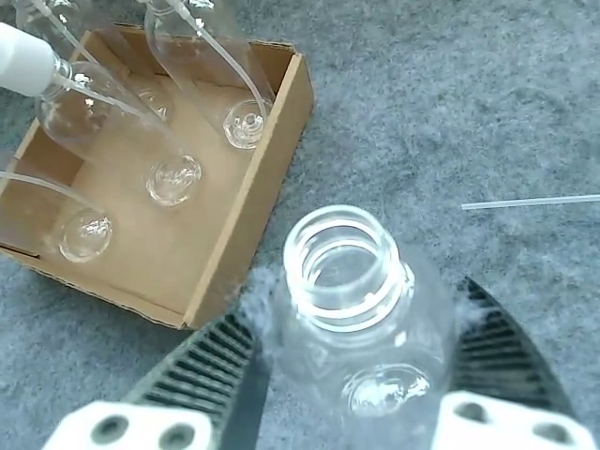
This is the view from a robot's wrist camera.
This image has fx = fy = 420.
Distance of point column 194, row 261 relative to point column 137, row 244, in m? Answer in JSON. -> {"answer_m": 0.041}
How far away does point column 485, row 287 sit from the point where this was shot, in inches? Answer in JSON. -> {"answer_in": 8.1}
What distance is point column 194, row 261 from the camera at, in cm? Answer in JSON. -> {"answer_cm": 24.5}
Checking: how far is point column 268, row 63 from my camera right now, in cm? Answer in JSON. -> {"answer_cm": 24.2}
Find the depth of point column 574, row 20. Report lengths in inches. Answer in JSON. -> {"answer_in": 9.4}
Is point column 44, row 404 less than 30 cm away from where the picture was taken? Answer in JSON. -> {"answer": true}
